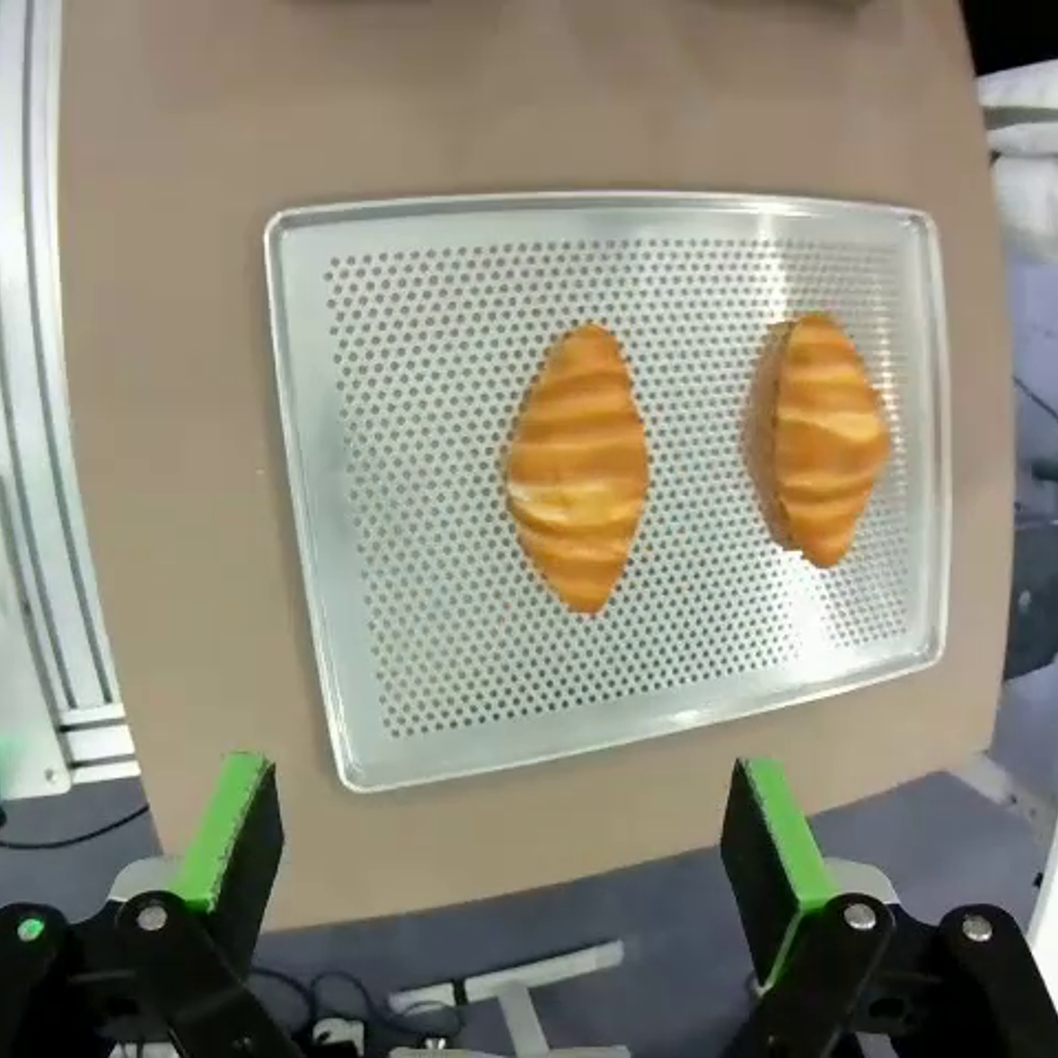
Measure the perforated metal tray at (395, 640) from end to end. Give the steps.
Actual size ≈ 30.7 cm
Edges: (597, 194), (646, 737)
Size in pixels = √((646 - 597)² + (737 - 194)²) = 545 px
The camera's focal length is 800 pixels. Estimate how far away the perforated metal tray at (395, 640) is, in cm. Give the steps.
Depth = focal length · actual size / size in pixels = 800 · 30.7 / 545 = 45.1 cm
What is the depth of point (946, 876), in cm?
178.1
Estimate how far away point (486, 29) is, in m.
0.371
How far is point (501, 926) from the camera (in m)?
1.510
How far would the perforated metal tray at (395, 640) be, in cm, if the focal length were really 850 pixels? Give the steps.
Depth = focal length · actual size / size in pixels = 850 · 30.7 / 545 = 47.9 cm
